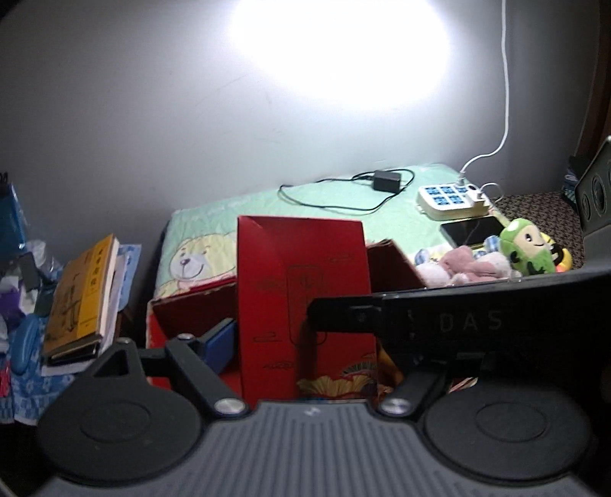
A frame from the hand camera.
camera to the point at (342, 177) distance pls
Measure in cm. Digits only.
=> 70.6
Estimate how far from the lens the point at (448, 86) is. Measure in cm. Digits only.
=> 59.6
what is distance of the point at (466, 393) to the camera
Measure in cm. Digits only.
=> 6.0
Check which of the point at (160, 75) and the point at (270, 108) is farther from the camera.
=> point at (270, 108)
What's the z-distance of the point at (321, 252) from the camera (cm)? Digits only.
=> 16.1
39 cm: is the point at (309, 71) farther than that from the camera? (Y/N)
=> Y
